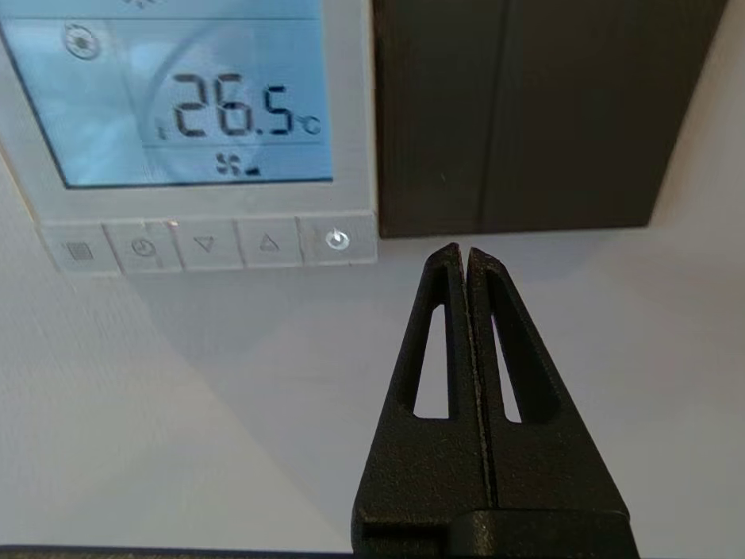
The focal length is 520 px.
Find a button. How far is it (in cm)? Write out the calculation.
Pixel: (267, 236)
Endpoints: (240, 243), (298, 242)
Size in the image = sqrt((298 - 240)^2 + (243 - 242)^2) = 58 px
Actual size: about 1.5 cm
Depth = focal length * actual size / size in the image = 520 * 1.5 / 58 = 13.4 cm
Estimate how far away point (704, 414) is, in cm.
23.8
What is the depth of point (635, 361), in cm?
20.7
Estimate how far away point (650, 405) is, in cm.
22.6
